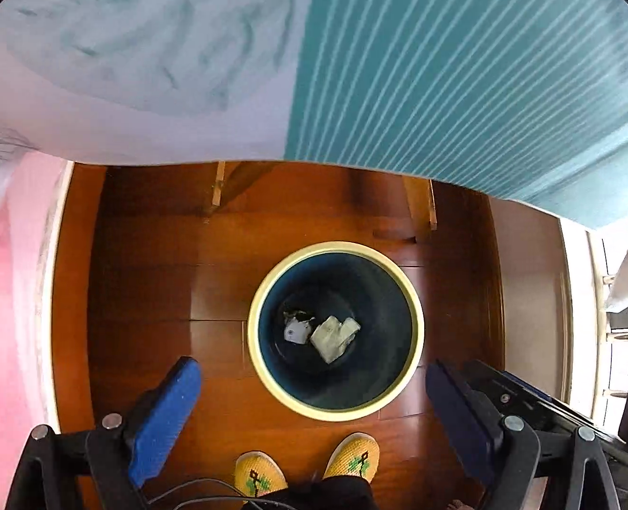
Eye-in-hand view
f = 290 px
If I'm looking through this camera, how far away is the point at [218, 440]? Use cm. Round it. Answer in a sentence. The point at [218, 440] appears at a camera distance of 52 cm.
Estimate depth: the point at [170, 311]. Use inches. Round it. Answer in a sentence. From the viewpoint of this photo, the point at [170, 311] is 22 in away.
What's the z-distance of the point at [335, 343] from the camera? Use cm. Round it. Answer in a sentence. The camera is separated from the point at [335, 343] by 54 cm.
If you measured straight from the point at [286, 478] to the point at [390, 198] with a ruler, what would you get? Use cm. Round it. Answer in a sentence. The actual distance between the point at [286, 478] and the point at [390, 198] is close to 71 cm.
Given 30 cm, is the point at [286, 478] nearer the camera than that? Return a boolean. False
